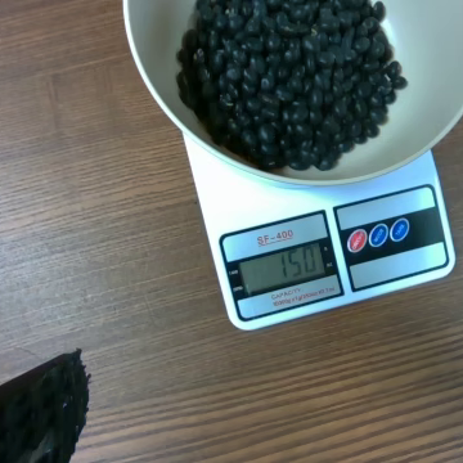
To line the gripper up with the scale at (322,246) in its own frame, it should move 2.0 centimeters to the right and 5.1 centimeters down.
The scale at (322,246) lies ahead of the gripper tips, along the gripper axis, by 16.2 centimeters.
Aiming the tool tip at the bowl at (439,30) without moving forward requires 8.1 centimeters to the right and 7.2 centimeters up.
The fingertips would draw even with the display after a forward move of 15.5 centimeters.
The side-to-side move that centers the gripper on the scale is 2.0 centimeters to the right.
